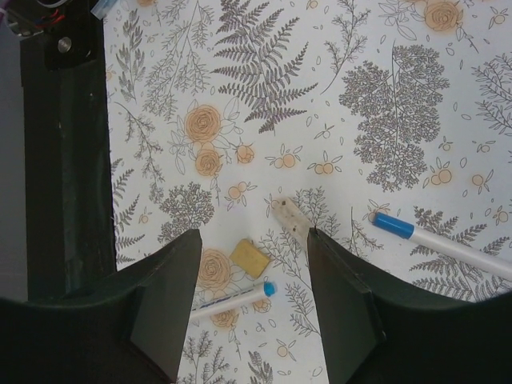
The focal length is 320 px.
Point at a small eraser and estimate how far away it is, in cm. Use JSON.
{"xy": [246, 255], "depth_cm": 28.4}
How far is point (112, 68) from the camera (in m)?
0.360
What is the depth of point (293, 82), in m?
0.302
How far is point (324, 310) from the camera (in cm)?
11.4
